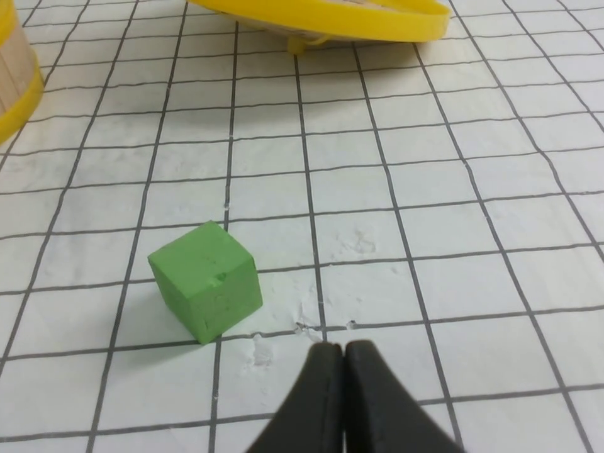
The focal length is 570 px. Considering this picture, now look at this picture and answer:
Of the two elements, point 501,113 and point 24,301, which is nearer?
point 24,301

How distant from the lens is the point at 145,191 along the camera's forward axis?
0.35 metres

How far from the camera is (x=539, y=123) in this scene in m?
0.38

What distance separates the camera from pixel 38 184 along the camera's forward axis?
1.194 ft

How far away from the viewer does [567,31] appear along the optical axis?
479 millimetres

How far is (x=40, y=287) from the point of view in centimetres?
29.9

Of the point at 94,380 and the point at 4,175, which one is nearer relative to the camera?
the point at 94,380

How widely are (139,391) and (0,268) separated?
0.392 feet

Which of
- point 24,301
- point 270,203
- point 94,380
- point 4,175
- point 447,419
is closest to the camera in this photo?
point 447,419

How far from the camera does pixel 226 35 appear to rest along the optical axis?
0.51m

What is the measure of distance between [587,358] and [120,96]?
361 mm

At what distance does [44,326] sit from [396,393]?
0.23m

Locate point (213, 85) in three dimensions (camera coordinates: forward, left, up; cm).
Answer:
(44.6, 6.8, 10.9)

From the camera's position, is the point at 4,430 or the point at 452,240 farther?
the point at 452,240

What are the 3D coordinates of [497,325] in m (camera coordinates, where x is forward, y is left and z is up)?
(0.262, -0.091, -0.046)

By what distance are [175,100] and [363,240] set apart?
20.5cm

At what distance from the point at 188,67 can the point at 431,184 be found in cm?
23.7

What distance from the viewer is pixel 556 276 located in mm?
282

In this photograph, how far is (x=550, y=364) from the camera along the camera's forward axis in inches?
9.65

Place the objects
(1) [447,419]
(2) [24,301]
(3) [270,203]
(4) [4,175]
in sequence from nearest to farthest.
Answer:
1. (1) [447,419]
2. (2) [24,301]
3. (3) [270,203]
4. (4) [4,175]

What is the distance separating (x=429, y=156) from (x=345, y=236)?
9.1 centimetres

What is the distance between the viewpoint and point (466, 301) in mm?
274

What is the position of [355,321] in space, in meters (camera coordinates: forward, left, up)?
(0.269, -0.026, -0.045)
